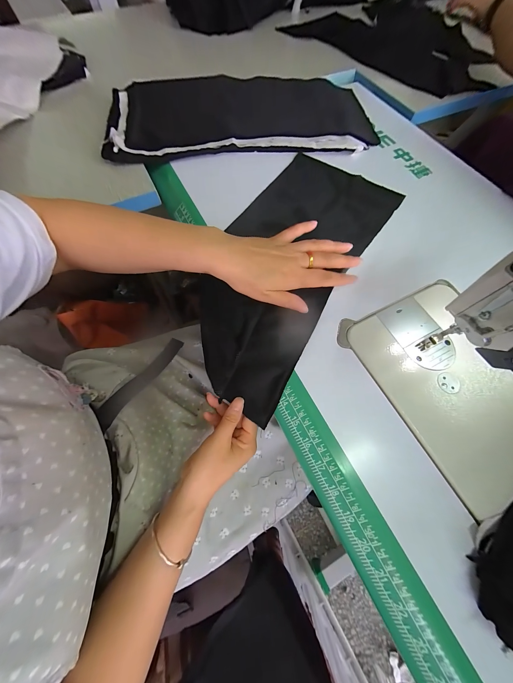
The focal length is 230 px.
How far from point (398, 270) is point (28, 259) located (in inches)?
17.84

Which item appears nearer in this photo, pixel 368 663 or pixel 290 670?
pixel 290 670

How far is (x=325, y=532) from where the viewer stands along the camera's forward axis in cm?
83.9

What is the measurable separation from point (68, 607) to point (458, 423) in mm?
385

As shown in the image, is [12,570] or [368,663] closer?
[12,570]

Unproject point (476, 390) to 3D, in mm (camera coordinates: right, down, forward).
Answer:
(257, 57, 265)

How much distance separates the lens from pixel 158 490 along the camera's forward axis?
0.298 m

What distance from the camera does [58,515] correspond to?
0.162 metres

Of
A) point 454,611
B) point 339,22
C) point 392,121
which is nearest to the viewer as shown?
point 454,611

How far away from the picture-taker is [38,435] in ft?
0.541

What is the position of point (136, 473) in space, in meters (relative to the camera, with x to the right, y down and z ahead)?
(-0.150, 0.165, 0.284)

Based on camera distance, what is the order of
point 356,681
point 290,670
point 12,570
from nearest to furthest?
1. point 12,570
2. point 290,670
3. point 356,681

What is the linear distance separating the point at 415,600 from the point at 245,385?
0.246 meters

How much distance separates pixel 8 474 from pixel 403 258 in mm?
485

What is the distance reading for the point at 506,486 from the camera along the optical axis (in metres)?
0.229

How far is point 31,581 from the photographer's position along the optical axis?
14.7 cm

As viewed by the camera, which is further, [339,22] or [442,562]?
[339,22]

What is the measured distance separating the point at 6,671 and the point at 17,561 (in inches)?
2.19

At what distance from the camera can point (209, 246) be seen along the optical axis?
0.788ft

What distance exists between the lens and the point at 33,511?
14.9 cm

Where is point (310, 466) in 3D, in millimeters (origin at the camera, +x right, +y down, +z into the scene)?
(60, 137, 248)

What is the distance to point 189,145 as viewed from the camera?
0.409 metres
